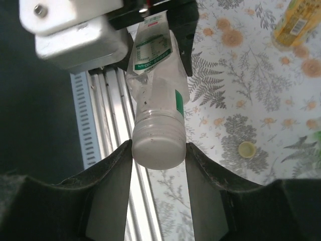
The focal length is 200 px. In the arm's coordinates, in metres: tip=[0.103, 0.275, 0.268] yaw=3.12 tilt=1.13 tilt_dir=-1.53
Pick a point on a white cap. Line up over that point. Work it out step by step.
White cap: pixel (156, 145)
Going straight down, the gripper lands at: (159, 145)
Gap right in the image ~ 0.001 m
Gap up in the image ~ -0.003 m
Image right, in the arm's axes = (cos(yaw), sin(yaw)) = (cos(3.12), sin(3.12)) = (-1.000, 0.022)
Image up, in the arm's axes = (-sin(yaw), cos(yaw)) = (-0.022, -1.000)
Move = gap right * image right + gap up * image up = 0.001 * (-1.000, 0.022) + (-0.003) * (-0.022, -1.000) = (-0.001, 0.003) m
Goal = tip + move = (0.103, 0.275) + (-0.001, 0.003) = (0.102, 0.278) m
Length of the move = sqrt((-0.001)**2 + 0.003**2) = 0.003 m
Lined up to begin with (within 0.02 m)? 0.003 < 0.02, so yes
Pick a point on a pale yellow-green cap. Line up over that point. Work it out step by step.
Pale yellow-green cap: pixel (246, 149)
Going straight down, the gripper lands at: (159, 145)
Gap right in the image ~ 0.132 m
Gap up in the image ~ 0.022 m (measured in the arm's xy plane; from this camera angle, the point appears below the landing spot)
Image right, in the arm's axes = (cos(yaw), sin(yaw)) = (cos(3.12), sin(3.12)) = (-1.000, 0.022)
Image up, in the arm's axes = (-sin(yaw), cos(yaw)) = (-0.022, -1.000)
Move = gap right * image right + gap up * image up = 0.132 * (-1.000, 0.022) + 0.022 * (-0.022, -1.000) = (-0.132, -0.019) m
Goal = tip + move = (0.103, 0.275) + (-0.132, -0.019) = (-0.029, 0.256) m
Length of the move = sqrt((-0.132)**2 + (-0.019)**2) = 0.133 m
Lined up to begin with (within 0.02 m)? 0.133 >= 0.02, so no
